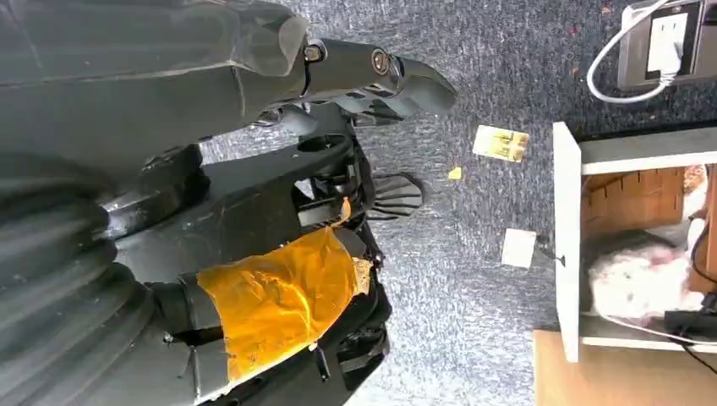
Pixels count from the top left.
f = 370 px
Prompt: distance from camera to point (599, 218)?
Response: Close to 59.2 cm.

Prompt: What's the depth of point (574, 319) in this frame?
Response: It's 60.4 cm away.

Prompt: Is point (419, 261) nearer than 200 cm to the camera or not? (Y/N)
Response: Y

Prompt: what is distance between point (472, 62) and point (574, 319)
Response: Around 45.3 cm, point to point.

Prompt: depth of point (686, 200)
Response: The depth is 54.1 cm.

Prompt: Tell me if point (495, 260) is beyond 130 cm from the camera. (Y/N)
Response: N

